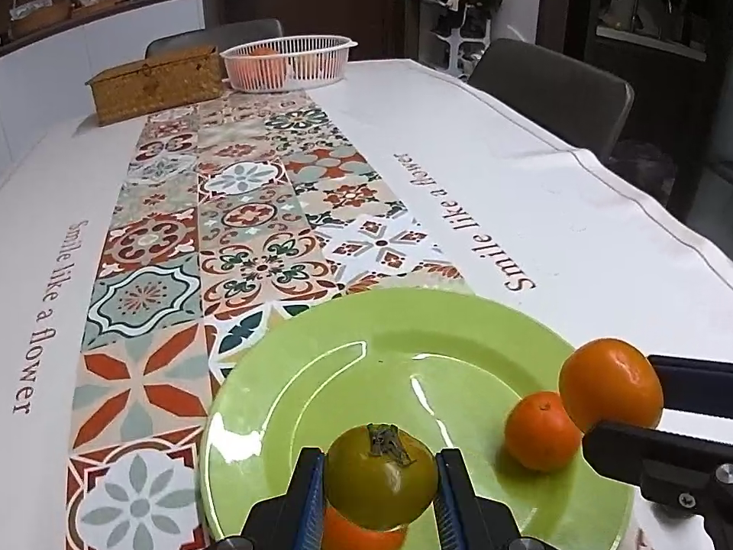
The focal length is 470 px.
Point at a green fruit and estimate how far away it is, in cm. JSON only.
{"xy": [378, 470], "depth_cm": 10.5}
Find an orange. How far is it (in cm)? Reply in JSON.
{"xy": [539, 431], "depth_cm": 20.9}
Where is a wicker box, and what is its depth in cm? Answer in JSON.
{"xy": [127, 90], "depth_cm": 69.1}
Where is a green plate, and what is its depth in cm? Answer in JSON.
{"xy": [433, 363], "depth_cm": 27.9}
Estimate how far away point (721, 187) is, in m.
1.078
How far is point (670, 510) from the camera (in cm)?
20.9
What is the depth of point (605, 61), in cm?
159.8
